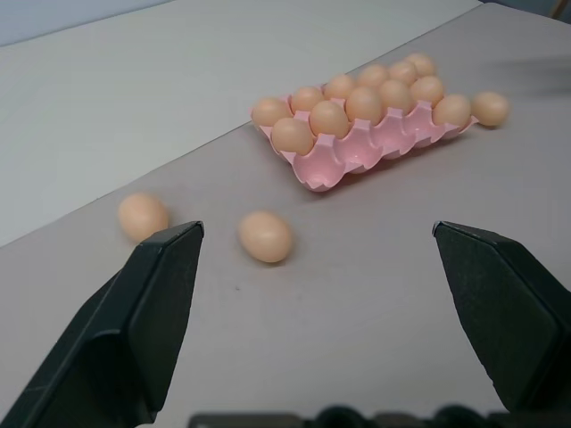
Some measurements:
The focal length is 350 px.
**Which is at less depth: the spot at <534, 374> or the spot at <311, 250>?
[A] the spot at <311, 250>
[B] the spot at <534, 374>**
[B]

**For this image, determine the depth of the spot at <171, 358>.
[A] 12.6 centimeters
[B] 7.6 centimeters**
[B]

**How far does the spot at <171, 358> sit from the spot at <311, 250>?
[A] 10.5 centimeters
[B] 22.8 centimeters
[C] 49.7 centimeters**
[B]

